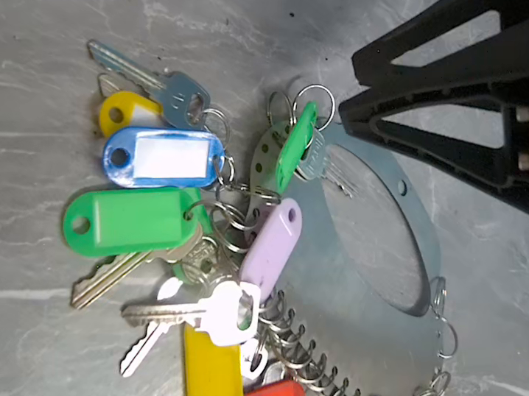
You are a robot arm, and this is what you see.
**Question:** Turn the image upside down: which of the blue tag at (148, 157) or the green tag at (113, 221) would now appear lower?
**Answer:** The blue tag

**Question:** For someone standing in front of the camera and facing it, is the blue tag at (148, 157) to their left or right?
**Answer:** Right

